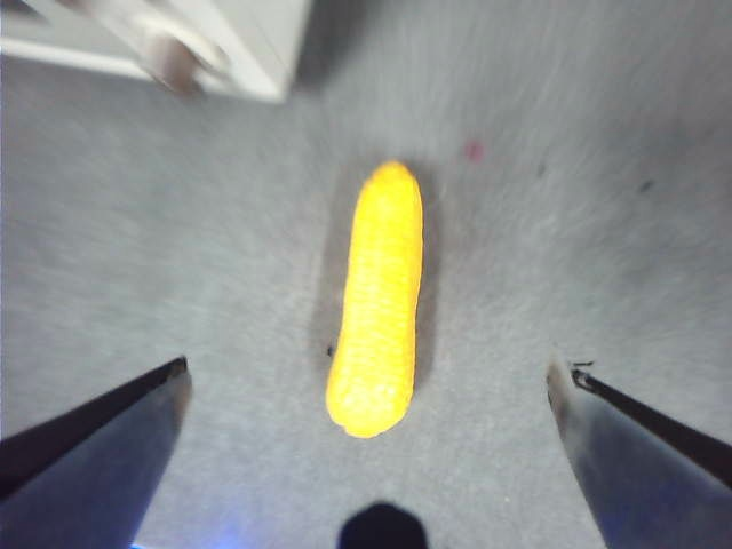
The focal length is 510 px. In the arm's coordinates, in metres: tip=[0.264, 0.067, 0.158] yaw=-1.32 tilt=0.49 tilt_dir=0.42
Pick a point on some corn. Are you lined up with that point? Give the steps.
Corn: at (378, 300)
Where the gripper would land: (393, 353)
Gap right in the picture ≈ -0.008 m
Gap up in the picture ≈ 0.026 m
Picture right, in the arm's axes = (cos(yaw), sin(yaw)) = (cos(-1.32), sin(-1.32)) = (0.248, -0.969)
Picture up, in the arm's axes = (-sin(yaw), cos(yaw)) = (0.969, 0.248)
Move = gap right * picture right + gap up * picture up = -0.008 * (0.248, -0.969) + 0.026 * (0.969, 0.248) = (0.023, 0.014) m
Goal = tip + move = (0.264, 0.067) + (0.023, 0.014) = (0.287, 0.081) m
Distance to move = sqrt(0.023^2 + 0.014^2) = 0.027 m
Lined up (within 0.02 m)? 0.027 >= 0.02, so no
